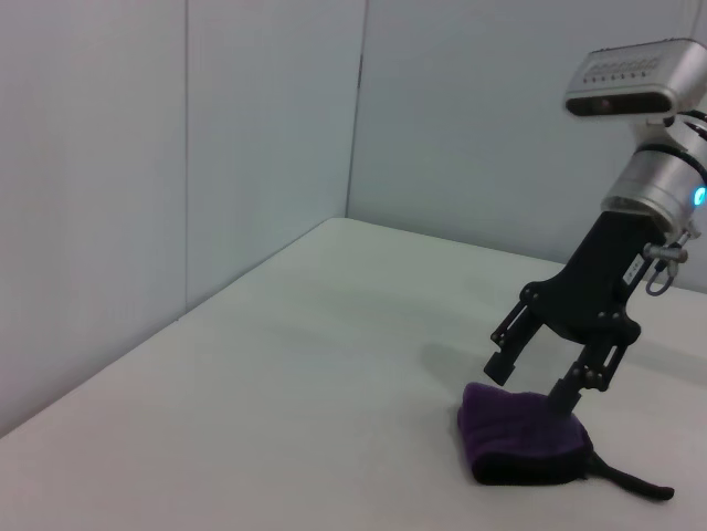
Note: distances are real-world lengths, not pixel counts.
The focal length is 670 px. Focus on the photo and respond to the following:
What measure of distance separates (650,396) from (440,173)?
1.453 ft

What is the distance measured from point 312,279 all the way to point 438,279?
157 mm

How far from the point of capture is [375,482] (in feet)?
1.566

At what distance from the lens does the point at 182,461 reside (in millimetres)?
479

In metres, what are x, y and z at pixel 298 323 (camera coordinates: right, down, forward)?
(-0.049, 0.056, 0.683)

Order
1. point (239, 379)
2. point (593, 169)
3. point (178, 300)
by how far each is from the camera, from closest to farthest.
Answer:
point (239, 379) < point (178, 300) < point (593, 169)

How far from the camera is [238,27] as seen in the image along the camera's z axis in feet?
2.110

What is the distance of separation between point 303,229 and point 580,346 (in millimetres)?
388

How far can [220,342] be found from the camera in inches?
24.99

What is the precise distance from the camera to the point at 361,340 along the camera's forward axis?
0.665 metres

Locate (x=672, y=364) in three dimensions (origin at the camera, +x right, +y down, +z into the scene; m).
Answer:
(0.328, 0.097, 0.685)

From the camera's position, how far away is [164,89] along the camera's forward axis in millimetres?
565

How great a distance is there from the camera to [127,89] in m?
0.525

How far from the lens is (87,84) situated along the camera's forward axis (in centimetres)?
48.6

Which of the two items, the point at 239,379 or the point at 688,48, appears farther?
the point at 239,379

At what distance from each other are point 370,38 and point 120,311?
1.773 ft

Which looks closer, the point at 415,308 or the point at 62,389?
the point at 62,389

